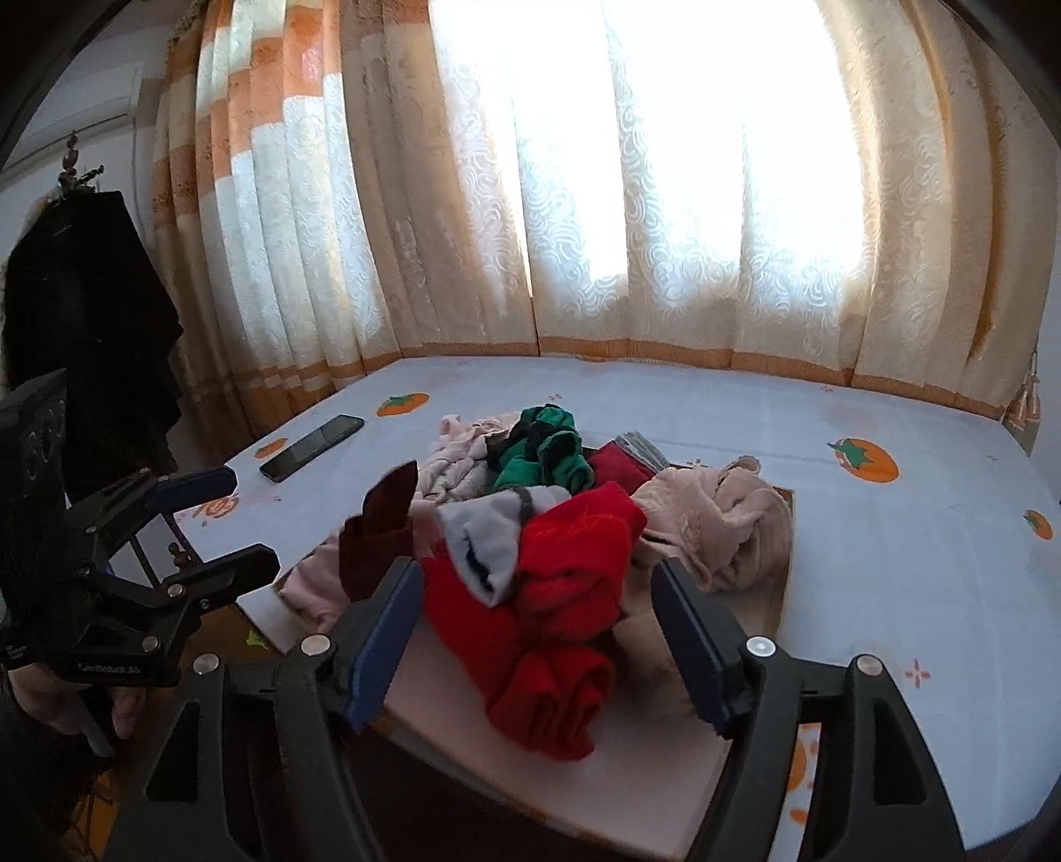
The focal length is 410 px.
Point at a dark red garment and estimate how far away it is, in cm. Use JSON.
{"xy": [576, 549], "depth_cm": 16.7}
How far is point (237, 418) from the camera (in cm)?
122.3
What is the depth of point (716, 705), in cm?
6.4
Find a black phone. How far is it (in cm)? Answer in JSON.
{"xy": [337, 429], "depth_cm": 51.6}
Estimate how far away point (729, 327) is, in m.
0.52
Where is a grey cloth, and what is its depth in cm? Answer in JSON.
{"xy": [481, 531], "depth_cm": 19.1}
